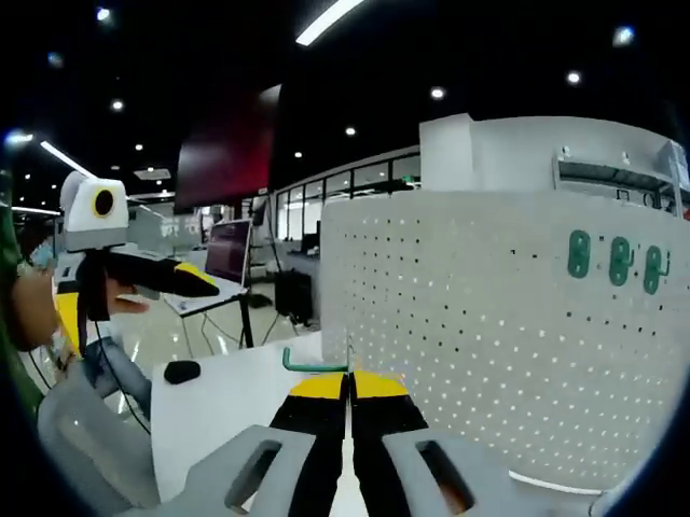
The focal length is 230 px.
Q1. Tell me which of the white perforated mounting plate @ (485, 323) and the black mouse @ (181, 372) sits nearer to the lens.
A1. The white perforated mounting plate

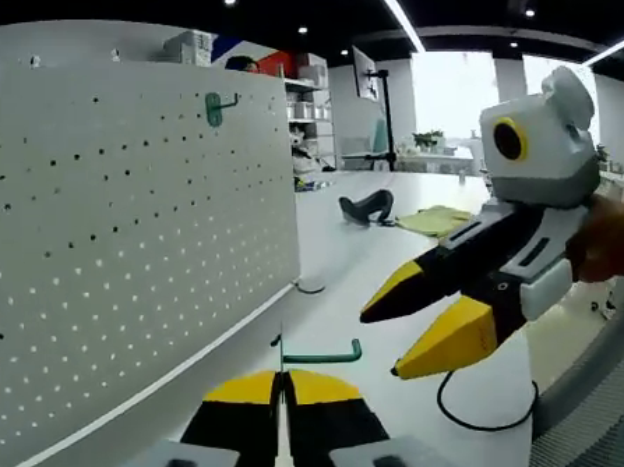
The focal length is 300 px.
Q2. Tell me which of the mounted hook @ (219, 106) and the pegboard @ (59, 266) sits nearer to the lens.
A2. The pegboard

